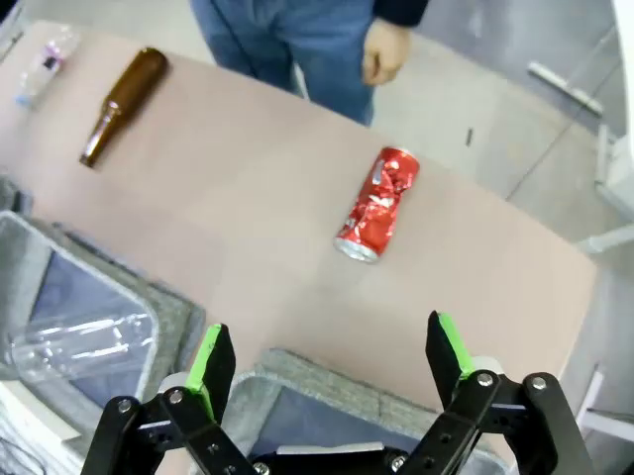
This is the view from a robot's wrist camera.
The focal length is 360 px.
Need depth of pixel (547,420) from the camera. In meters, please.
0.073 m
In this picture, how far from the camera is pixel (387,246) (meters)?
0.417 m
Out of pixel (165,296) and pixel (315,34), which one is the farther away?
pixel (315,34)
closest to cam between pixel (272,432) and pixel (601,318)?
pixel (272,432)
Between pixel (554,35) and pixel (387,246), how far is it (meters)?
1.959 m
